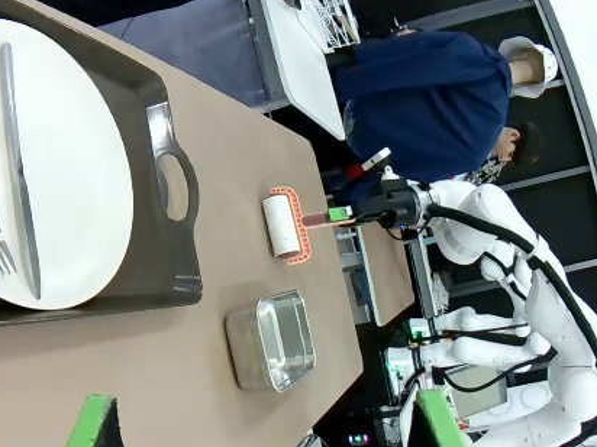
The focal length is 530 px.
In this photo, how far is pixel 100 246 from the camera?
45.6 cm

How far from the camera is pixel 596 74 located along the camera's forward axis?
12.131 feet

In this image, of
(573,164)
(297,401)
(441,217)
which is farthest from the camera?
(573,164)

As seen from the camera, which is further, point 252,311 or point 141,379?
point 252,311

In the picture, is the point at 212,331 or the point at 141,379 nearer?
the point at 141,379

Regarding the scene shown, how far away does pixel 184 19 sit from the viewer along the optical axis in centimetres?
257.6

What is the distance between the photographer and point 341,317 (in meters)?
1.18

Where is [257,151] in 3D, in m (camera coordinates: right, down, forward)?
(-0.074, -0.132, 0.949)

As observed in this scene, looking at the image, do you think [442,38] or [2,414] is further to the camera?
[442,38]

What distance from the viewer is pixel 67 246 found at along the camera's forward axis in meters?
0.42

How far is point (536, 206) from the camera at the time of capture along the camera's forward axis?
4.15 m

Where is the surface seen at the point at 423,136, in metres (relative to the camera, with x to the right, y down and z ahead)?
(0.478, -0.333, 1.956)

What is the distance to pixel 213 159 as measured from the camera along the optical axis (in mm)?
768

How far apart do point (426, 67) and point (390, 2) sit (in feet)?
9.27

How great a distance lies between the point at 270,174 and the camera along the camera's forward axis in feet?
3.22

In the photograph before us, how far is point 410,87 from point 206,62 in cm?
123.6

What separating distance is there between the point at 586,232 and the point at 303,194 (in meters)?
3.76

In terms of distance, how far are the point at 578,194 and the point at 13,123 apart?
4470 mm

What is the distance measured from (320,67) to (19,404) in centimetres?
156.6

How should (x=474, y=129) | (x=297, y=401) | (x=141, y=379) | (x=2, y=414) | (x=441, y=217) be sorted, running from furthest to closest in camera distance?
(x=474, y=129)
(x=441, y=217)
(x=297, y=401)
(x=141, y=379)
(x=2, y=414)

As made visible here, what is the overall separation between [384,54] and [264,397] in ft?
5.16

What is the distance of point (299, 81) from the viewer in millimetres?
1405

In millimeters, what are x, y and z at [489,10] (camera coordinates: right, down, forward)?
(1654, -1841, 4102)
